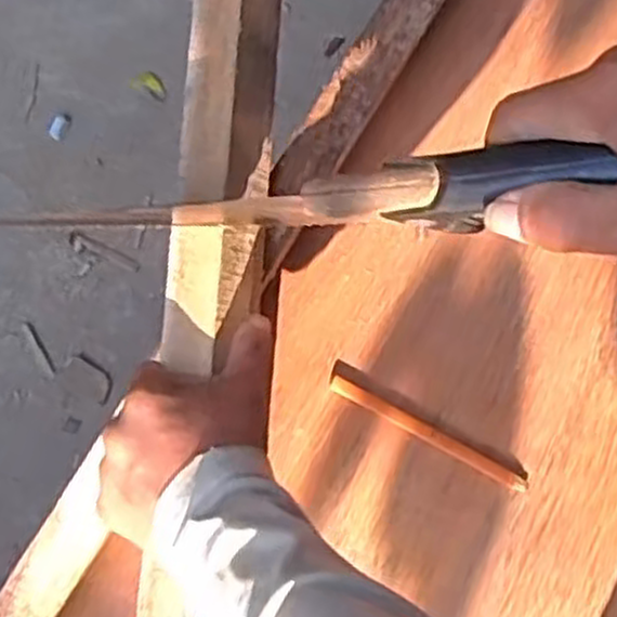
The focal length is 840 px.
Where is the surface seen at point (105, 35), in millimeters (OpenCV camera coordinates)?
(-292, -394, 1173)

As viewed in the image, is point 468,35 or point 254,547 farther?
point 468,35

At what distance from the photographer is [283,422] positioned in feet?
1.989

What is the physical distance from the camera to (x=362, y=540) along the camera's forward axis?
603 millimetres

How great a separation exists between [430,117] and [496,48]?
82 millimetres

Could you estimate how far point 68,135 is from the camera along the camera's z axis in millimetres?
1149

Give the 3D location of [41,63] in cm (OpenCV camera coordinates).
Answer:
(-37.9, -34.7, 115.2)

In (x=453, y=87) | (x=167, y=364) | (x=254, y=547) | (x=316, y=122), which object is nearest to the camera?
(x=254, y=547)

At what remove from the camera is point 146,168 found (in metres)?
1.162

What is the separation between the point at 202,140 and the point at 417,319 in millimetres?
219

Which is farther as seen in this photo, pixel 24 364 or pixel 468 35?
pixel 24 364

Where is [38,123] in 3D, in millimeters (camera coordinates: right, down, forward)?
(-378, -258, 1144)

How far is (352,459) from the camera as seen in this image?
60.8 cm

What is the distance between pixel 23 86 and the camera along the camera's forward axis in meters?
1.144

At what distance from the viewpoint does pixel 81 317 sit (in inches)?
43.33

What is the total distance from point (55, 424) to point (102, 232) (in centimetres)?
25.9

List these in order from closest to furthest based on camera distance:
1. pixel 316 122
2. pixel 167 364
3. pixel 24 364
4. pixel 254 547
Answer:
pixel 254 547, pixel 167 364, pixel 316 122, pixel 24 364

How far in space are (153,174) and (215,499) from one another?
80.4 centimetres

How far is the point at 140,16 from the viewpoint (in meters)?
1.185

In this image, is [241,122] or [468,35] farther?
[468,35]

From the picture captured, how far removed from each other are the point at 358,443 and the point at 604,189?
1.094 ft

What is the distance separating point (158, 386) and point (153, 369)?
23 millimetres

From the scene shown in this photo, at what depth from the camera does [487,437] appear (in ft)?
2.021
